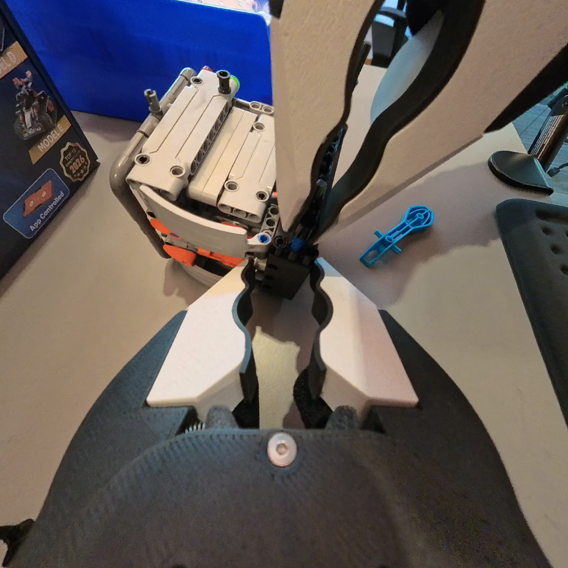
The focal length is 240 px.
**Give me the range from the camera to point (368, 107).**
approx. 32.3 cm

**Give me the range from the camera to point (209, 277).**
approx. 16.7 cm

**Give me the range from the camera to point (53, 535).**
approx. 4.2 cm

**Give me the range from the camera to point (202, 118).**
approx. 12.4 cm

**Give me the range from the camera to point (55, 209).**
approx. 19.6 cm

